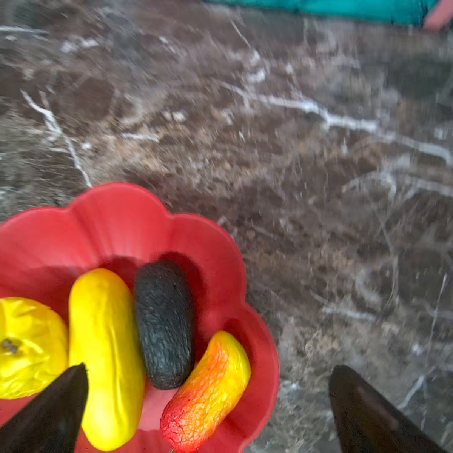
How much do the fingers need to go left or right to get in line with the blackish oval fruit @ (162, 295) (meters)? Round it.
Roughly 0.03 m to the left for the blackish oval fruit @ (162, 295).
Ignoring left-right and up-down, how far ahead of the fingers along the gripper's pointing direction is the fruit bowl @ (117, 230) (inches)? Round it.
It's 6 in.
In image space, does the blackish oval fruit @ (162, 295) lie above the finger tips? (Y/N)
Y.
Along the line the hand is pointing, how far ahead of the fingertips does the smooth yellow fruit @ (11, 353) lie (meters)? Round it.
The smooth yellow fruit @ (11, 353): 0.06 m.
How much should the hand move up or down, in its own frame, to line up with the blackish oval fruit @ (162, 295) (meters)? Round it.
The TCP, moving up or down in the end effector's frame to center on the blackish oval fruit @ (162, 295), needs to go 0.04 m down.
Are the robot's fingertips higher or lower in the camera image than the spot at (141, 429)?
In the camera image, the robot's fingertips appear higher than the spot at (141, 429).
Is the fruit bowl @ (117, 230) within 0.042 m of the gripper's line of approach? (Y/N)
N
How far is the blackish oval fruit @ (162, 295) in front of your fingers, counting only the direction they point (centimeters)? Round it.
About 9 cm.
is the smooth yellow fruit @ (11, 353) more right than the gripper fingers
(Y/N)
N
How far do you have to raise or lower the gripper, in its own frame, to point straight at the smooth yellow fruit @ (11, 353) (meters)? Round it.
The gripper's vertical error to the smooth yellow fruit @ (11, 353), expressed in its own frame, is 0.06 m down.
